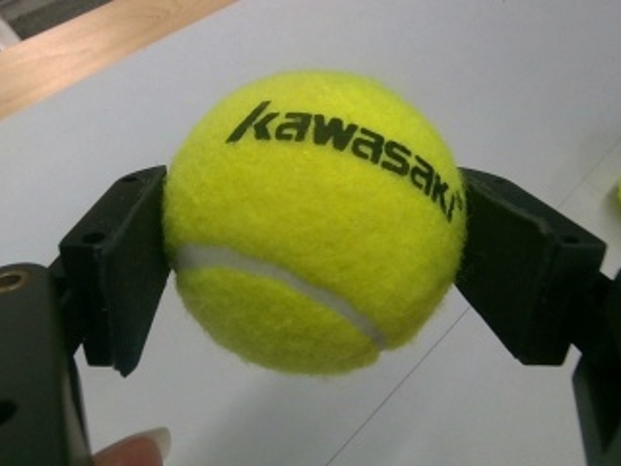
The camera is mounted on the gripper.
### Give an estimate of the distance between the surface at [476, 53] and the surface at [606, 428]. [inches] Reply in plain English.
Measured point to point, the surface at [476, 53] and the surface at [606, 428] are 13.7 inches apart.

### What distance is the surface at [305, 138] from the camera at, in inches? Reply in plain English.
The range from the camera to the surface at [305, 138] is 3.2 inches.

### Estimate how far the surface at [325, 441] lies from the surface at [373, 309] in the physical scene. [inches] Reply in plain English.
Between the surface at [373, 309] and the surface at [325, 441], the distance is 5.7 inches.

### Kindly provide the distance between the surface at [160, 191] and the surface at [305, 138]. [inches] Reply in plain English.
The surface at [160, 191] and the surface at [305, 138] are 1.5 inches apart.

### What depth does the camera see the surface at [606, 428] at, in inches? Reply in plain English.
The range from the camera to the surface at [606, 428] is 2.7 inches.

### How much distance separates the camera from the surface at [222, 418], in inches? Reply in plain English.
Relative to the camera, the surface at [222, 418] sits at a depth of 7.8 inches.

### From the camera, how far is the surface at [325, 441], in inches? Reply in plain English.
By my estimate, the surface at [325, 441] is 7.8 inches from the camera.

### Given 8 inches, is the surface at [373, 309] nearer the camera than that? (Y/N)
Y

